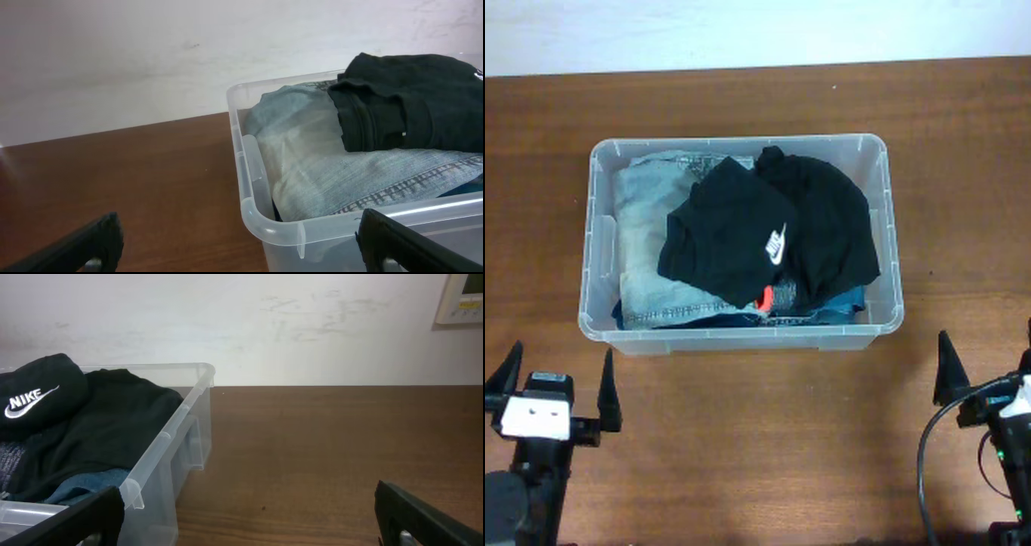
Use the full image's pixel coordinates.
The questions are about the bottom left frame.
The gap from the gripper tips to the black garment at (45, 413) is around 10 in.
